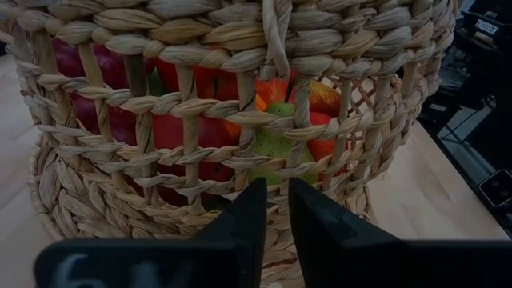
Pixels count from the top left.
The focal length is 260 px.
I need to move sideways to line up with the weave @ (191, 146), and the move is 34 mm to the left.
